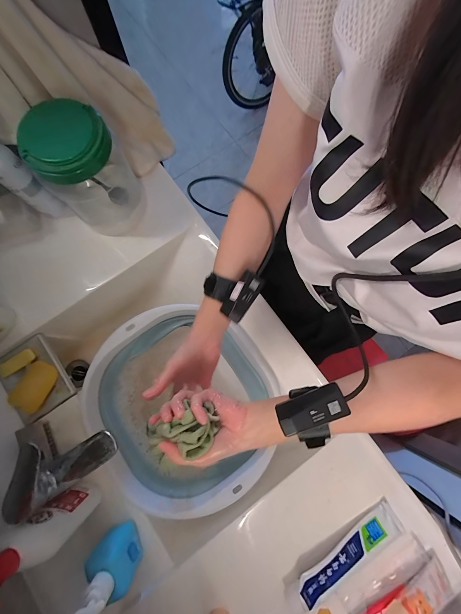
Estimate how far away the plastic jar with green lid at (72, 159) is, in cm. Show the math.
Edge pixels: (34, 105), (129, 231)
True span ≈ 26.5 cm
Apparent span = sqrt((129 - 34)^2 + (231 - 105)^2) = 158 px
Focal length ≈ 260 px
Distance = focal length * true span / apparent span = 260 * 26.5 / 158 = 43.6 cm
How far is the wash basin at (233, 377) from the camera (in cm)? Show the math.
Edge pixels: (180, 303), (180, 519)
True span ≈ 41.3 cm
Apparent span = 519 - 303 = 216 px
Distance = focal length * true span / apparent span = 260 * 41.3 / 216 = 49.7 cm
